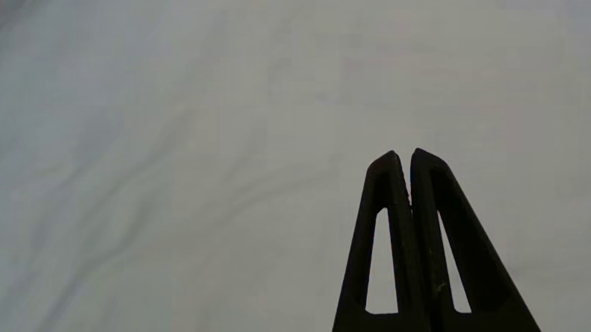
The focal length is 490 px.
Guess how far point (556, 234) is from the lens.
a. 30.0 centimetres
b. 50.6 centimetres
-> a. 30.0 centimetres
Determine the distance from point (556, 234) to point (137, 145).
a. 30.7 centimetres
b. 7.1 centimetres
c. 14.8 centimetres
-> a. 30.7 centimetres
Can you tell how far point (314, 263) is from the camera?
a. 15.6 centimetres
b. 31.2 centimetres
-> b. 31.2 centimetres
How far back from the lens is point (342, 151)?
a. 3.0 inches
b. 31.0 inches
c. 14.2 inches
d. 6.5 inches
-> c. 14.2 inches
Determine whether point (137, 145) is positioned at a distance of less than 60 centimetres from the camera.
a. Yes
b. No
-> a. Yes
